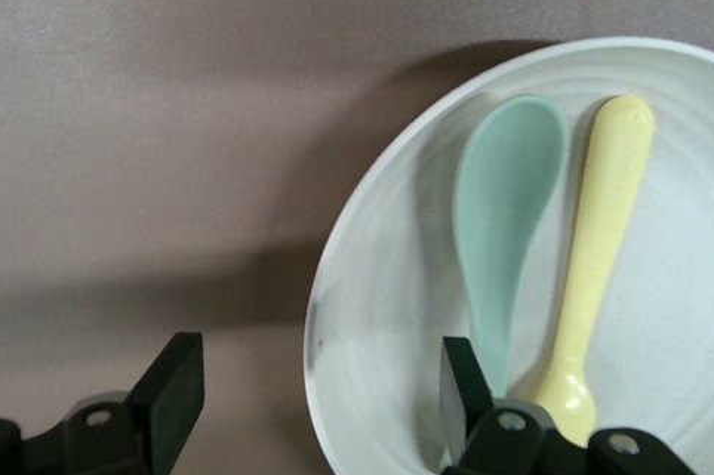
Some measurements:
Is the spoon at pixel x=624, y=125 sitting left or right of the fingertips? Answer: right
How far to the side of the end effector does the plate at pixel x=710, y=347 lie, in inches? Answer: right 6.1 inches
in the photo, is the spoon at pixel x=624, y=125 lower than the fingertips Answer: no
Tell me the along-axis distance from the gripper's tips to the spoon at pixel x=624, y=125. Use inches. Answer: 1.6 inches
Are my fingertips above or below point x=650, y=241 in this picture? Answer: below
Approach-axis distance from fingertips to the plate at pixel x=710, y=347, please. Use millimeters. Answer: 69 millimeters
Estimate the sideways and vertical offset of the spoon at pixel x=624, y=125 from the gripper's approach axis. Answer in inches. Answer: right 4.0 inches, up 2.9 inches
